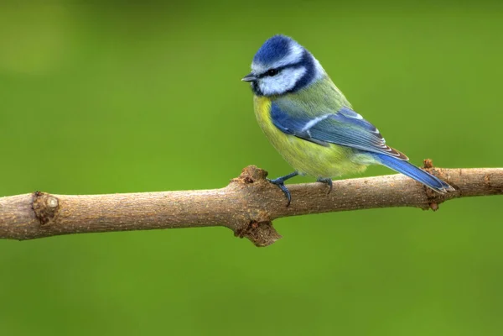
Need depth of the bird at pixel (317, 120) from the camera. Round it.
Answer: About 0.44 metres
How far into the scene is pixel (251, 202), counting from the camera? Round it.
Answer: About 0.38 metres
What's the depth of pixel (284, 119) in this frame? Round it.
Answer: About 0.44 metres
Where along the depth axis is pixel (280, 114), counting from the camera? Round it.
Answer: About 0.44 metres
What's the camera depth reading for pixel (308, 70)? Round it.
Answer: About 0.44 metres
